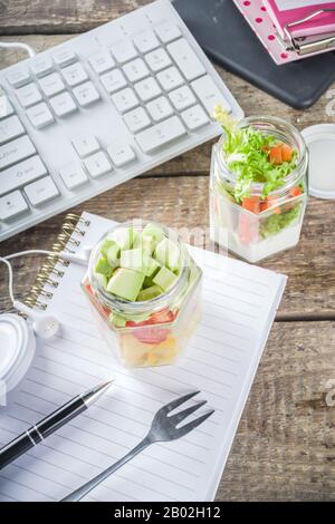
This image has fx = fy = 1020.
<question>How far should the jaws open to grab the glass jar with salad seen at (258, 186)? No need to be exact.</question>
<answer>61 mm</answer>
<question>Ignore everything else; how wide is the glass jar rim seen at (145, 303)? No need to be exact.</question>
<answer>58 mm</answer>
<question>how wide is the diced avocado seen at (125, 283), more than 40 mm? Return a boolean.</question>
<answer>False</answer>
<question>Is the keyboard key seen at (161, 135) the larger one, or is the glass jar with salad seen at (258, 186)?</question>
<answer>The glass jar with salad</answer>
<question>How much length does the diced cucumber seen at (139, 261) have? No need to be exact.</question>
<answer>23 mm</answer>
